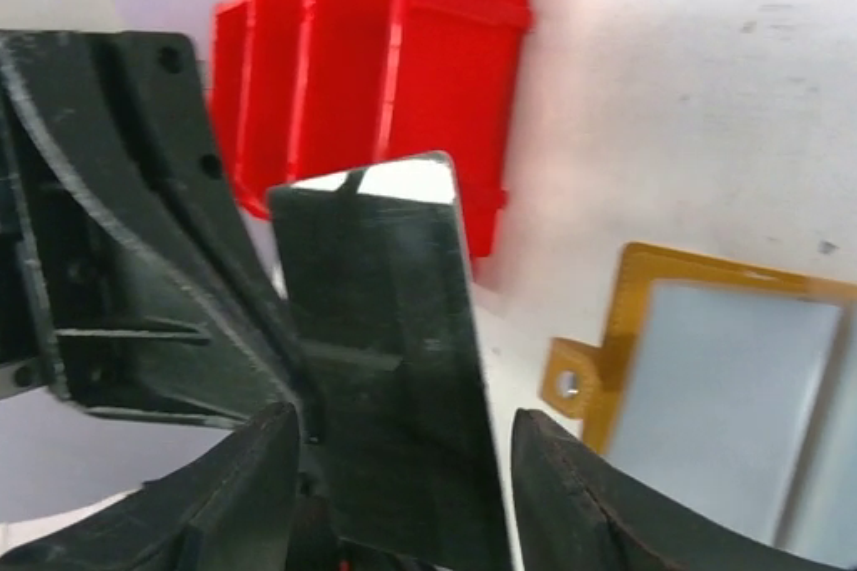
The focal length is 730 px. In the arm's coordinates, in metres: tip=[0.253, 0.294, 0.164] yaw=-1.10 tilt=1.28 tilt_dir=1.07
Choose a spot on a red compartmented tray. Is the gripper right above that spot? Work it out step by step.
Red compartmented tray: at (366, 42)
Where the gripper would land: (416, 420)
Error right in the image: about -0.259 m
Error up in the image: about 0.205 m
Image right, in the arm's axes = (cos(yaw), sin(yaw)) = (cos(-1.10), sin(-1.10)) = (0.454, -0.891)
Image up, in the arm's axes = (-sin(yaw), cos(yaw)) = (0.891, 0.454)
Move = error right * image right + error up * image up = -0.259 * (0.454, -0.891) + 0.205 * (0.891, 0.454) = (0.065, 0.324) m
New position = tip + move = (0.253, 0.294) + (0.065, 0.324) = (0.318, 0.618) m
Distance to move = sqrt(0.065^2 + 0.324^2) = 0.330 m
Lined up (within 0.02 m)? 0.330 >= 0.02, so no
